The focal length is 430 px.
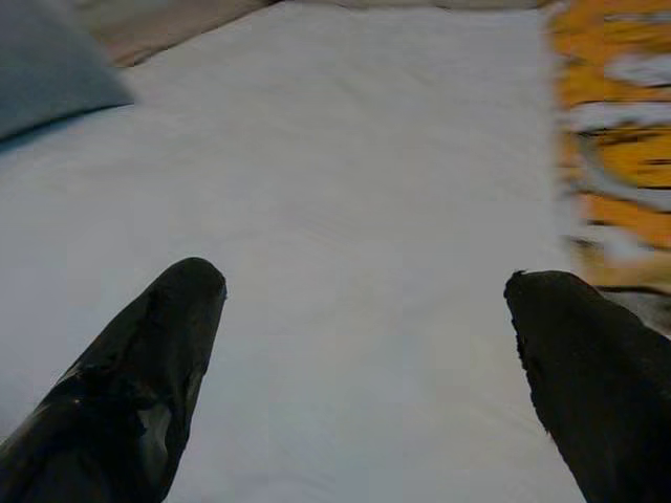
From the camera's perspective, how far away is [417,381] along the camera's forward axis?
10.94 inches

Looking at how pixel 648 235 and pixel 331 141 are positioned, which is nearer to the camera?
pixel 648 235

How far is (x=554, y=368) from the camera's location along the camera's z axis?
80 mm

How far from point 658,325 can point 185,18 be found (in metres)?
0.967

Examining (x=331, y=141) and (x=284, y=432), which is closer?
(x=284, y=432)

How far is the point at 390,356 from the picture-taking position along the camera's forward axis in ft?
0.960

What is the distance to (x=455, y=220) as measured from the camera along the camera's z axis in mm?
396

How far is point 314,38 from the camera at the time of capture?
0.879m

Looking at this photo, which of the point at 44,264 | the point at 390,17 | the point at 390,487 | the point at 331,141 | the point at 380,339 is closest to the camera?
the point at 390,487

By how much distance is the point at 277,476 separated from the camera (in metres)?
0.249

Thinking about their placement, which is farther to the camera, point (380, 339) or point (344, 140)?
point (344, 140)

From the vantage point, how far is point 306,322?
31.8cm

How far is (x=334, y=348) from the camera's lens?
300mm

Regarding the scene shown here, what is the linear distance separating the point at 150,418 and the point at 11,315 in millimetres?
375

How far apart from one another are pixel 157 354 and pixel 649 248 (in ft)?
1.271

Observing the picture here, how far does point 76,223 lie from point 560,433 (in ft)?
1.541

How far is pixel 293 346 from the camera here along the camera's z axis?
0.303m

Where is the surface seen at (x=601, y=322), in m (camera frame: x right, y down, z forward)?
(0.046, 0.013, 0.073)

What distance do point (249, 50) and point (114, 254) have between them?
0.613m

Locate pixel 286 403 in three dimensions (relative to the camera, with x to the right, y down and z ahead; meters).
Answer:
(-0.032, 0.102, 0.275)

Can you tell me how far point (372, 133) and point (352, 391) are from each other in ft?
1.174

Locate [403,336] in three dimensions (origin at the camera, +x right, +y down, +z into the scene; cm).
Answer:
(4.8, 6.4, 30.3)

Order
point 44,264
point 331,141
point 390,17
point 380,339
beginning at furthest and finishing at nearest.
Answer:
point 390,17
point 331,141
point 44,264
point 380,339
